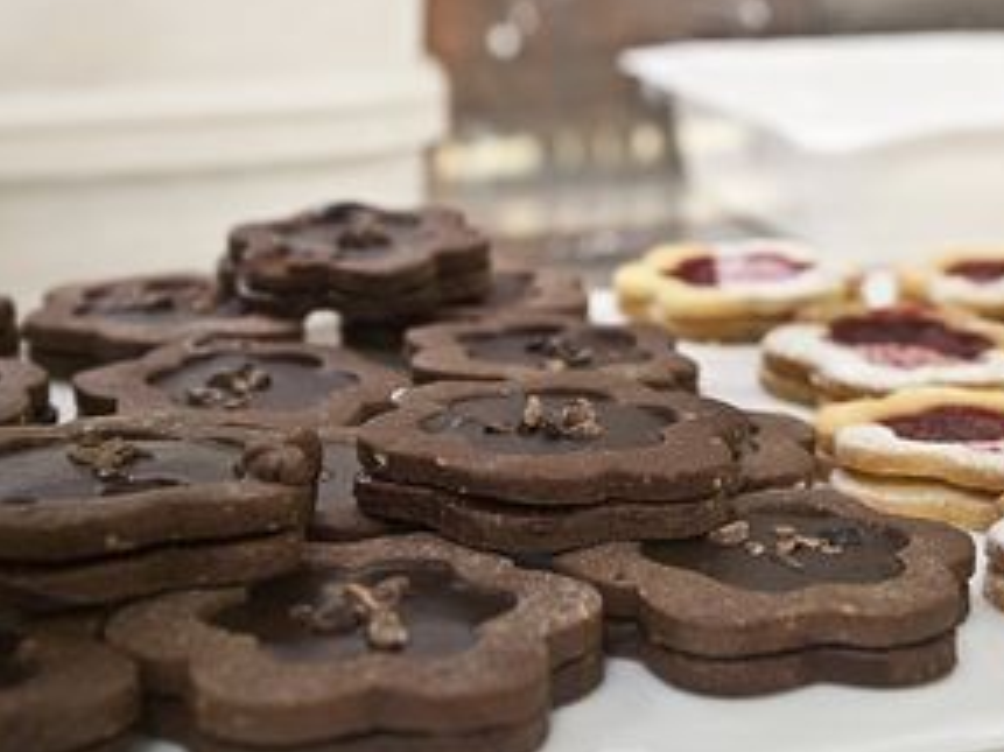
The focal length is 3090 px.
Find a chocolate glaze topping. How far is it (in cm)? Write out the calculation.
Pixel: (365, 613)
Edges: (215, 617), (512, 606)
Span in the image = √((512 − 215)² + (617 − 606)²) = 297 px
Real span ≈ 5.3 cm
Distance = focal length × real span / span in the image = 3090 × 5.3 / 297 = 55.1 cm
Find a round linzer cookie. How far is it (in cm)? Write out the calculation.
Pixel: (365, 662)
Edges: (145, 680), (599, 645)
Span in the image = √((599 − 145)² + (680 − 645)²) = 455 px
Real span ≈ 7.9 cm
Distance = focal length × real span / span in the image = 3090 × 7.9 / 455 = 53.7 cm
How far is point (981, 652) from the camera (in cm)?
58.6
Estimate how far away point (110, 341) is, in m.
0.743
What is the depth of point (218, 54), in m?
0.886
